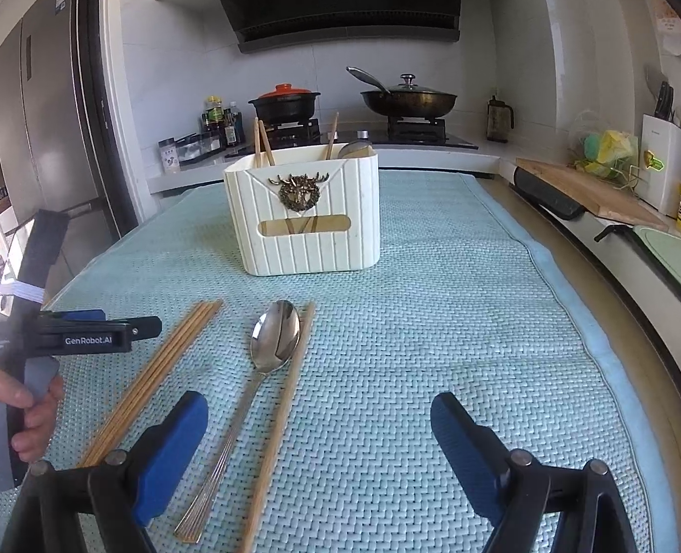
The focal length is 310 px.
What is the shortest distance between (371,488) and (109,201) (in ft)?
3.473

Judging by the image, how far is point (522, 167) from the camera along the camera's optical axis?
0.542 meters

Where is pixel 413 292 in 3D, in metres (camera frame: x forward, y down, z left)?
(0.298, 0.015, -0.072)

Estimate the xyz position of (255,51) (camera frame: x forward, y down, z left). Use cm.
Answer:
(101.8, -98.3, 33.6)

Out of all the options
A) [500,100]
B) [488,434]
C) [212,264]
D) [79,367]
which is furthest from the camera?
[500,100]

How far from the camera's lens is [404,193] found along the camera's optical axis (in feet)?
1.890

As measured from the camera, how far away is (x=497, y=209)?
19.69 inches

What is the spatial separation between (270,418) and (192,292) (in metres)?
0.205

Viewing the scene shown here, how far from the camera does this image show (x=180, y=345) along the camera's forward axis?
24.5 centimetres

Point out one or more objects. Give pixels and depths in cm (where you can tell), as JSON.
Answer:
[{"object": "cream ribbed utensil holder", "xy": [308, 230], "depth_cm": 31.3}, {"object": "single chopstick", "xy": [282, 411], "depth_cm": 18.6}, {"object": "metal spoon", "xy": [268, 356], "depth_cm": 22.1}, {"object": "wooden cutting board", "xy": [587, 191]}]

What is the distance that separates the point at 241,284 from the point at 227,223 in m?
0.217

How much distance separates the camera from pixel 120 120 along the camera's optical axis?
636 millimetres

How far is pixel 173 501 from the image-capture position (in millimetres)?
125

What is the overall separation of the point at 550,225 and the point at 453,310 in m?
0.353

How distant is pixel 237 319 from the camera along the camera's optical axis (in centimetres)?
27.4

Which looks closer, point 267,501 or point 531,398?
point 267,501

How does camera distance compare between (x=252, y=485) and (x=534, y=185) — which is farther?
(x=534, y=185)

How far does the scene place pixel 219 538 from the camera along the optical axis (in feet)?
0.362
